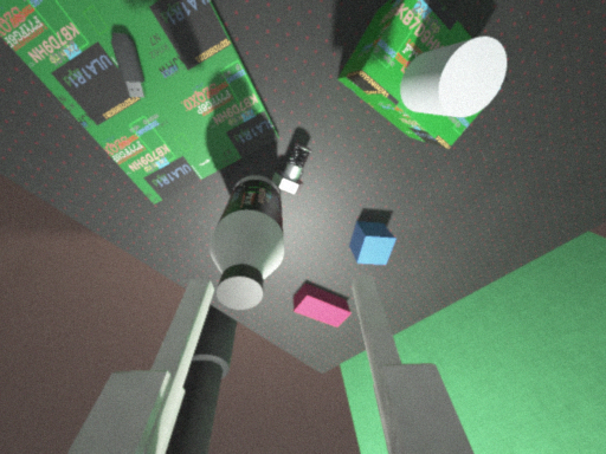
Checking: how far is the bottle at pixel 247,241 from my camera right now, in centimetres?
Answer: 17.1 cm
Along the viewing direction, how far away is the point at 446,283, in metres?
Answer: 0.405 m
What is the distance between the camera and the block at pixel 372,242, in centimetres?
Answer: 29.5 cm
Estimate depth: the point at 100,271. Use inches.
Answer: 55.4 in
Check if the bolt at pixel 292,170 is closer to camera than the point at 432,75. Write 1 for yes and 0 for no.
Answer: 0
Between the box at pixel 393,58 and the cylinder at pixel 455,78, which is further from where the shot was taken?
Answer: The box
